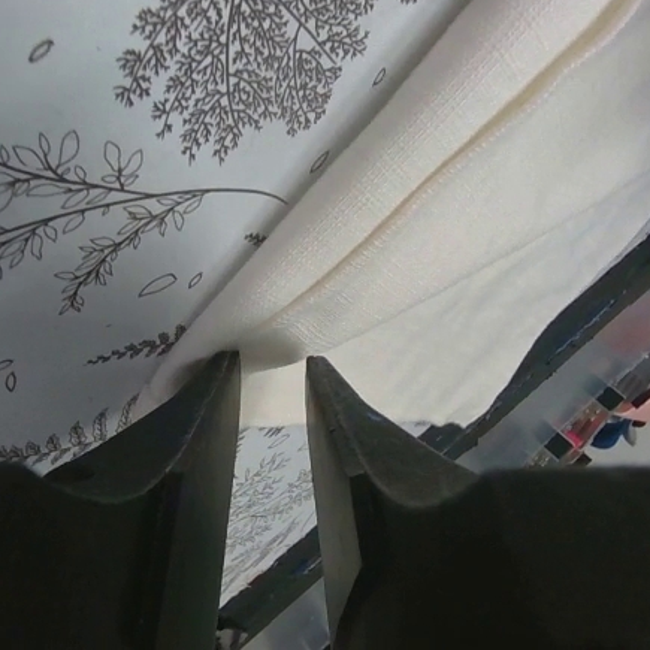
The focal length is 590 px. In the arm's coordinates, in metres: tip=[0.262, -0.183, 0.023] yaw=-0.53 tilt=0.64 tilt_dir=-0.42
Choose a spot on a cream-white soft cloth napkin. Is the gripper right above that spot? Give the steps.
Cream-white soft cloth napkin: at (514, 165)
Going straight down, the gripper lands at: (257, 354)
Offset right in the picture ≈ 0.095 m
Offset up in the picture ≈ 0.021 m
Picture right, in the arm's axes = (cos(yaw), sin(yaw)) = (cos(-0.53), sin(-0.53)) = (0.863, -0.506)
Picture up, in the arm's axes = (-sin(yaw), cos(yaw)) = (0.506, 0.863)
Move = offset right * picture right + offset up * picture up = 0.095 * (0.863, -0.506) + 0.021 * (0.506, 0.863) = (0.093, -0.030) m
New position = tip + move = (0.262, -0.183) + (0.093, -0.030) = (0.355, -0.213) m
Length of the move = sqrt(0.093^2 + (-0.030)^2) = 0.098 m
Lined up (within 0.02 m)? 0.098 >= 0.02, so no
